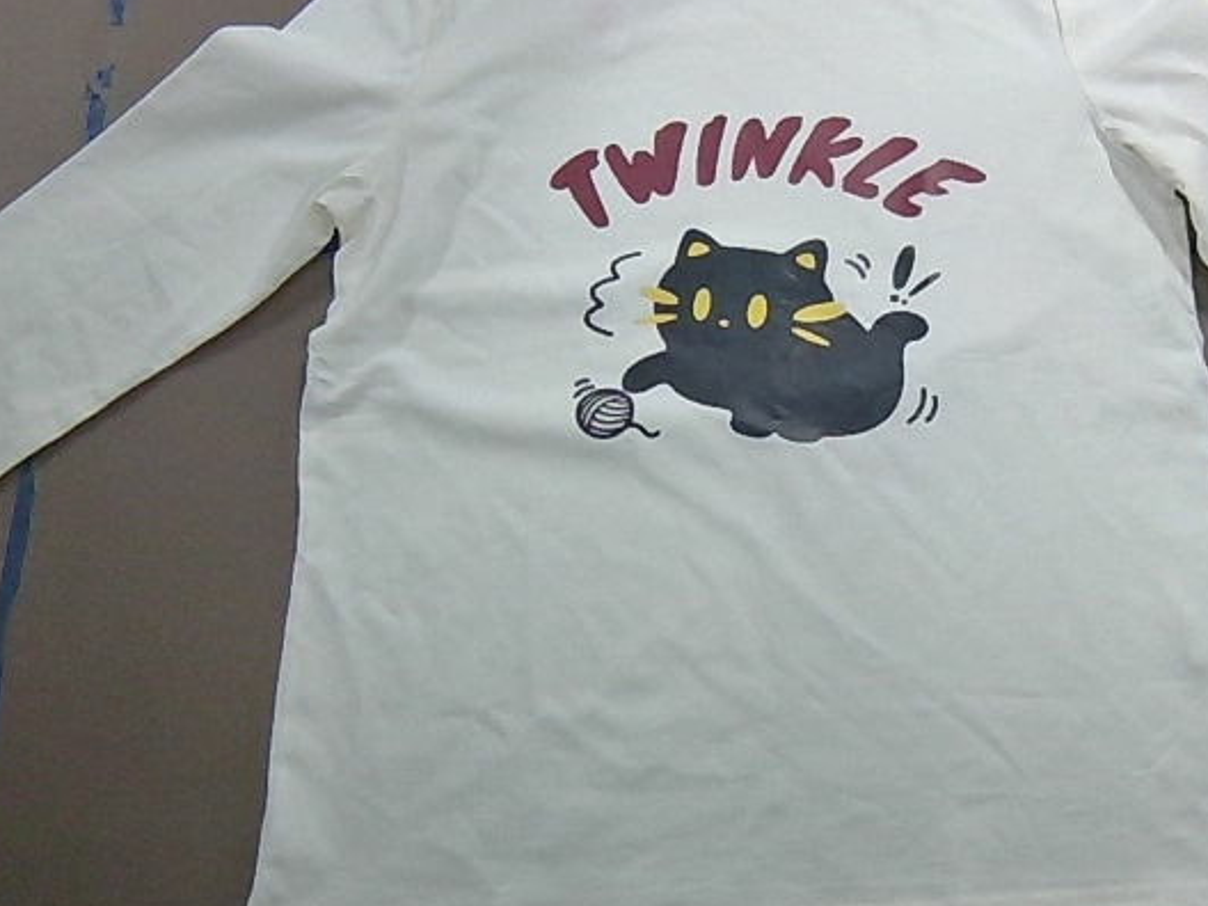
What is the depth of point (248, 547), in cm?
83.4
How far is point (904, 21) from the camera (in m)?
0.95
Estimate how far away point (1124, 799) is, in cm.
79.4
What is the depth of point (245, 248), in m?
0.89
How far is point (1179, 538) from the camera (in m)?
0.84
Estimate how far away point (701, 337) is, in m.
0.88
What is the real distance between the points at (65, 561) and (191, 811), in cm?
15.1
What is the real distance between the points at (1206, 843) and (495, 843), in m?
0.35
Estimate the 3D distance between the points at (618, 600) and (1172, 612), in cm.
28.5
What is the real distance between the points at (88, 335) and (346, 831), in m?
0.31
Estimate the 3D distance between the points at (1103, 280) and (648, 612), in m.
0.31
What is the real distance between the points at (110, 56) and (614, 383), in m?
0.37
